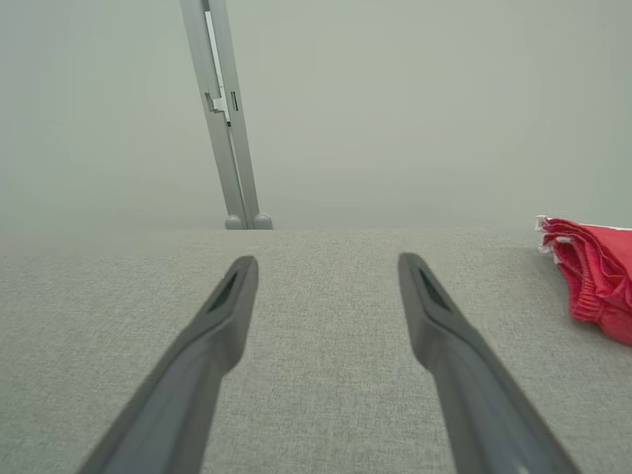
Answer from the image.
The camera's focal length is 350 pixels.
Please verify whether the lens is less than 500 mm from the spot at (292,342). Yes.
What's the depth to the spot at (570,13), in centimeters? It's about 57 cm away.
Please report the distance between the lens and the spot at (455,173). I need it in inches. 28 in.
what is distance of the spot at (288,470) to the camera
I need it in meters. 0.19 m, roughly.
